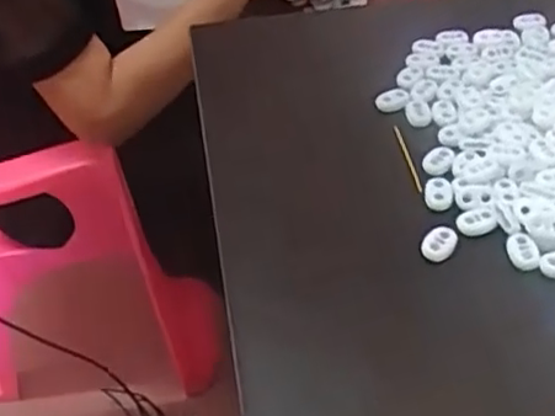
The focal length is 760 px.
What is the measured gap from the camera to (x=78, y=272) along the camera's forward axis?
1058mm

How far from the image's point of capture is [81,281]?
3.502ft

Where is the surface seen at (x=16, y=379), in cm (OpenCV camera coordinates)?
(-42.5, 28.0, 124.7)

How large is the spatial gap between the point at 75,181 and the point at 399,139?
1.748 feet

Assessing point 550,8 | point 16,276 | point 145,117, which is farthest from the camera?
point 16,276

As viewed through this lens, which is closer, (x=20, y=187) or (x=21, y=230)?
(x=20, y=187)

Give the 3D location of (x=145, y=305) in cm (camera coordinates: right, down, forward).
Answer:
(-18.7, 13.9, 108.4)

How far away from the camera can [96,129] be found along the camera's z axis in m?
0.861

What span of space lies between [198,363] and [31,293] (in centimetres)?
26.4

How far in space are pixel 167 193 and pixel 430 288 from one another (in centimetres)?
59.5

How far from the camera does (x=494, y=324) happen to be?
1.218ft

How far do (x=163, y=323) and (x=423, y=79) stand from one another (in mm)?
698

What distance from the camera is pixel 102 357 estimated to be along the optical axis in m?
1.154

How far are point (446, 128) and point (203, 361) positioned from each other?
29.72 inches

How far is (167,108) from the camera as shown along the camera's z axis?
0.821m

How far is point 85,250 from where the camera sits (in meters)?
1.026

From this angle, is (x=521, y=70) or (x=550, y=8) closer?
(x=521, y=70)

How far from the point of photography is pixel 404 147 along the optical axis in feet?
1.541

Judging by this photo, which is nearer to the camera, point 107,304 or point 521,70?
point 521,70

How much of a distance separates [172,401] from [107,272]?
0.263m

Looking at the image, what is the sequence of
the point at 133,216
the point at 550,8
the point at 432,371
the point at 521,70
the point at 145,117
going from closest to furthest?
the point at 432,371 → the point at 521,70 → the point at 550,8 → the point at 145,117 → the point at 133,216

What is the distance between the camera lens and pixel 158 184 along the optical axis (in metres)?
0.931

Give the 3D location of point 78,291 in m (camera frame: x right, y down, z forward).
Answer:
(-0.282, 0.117, 1.081)
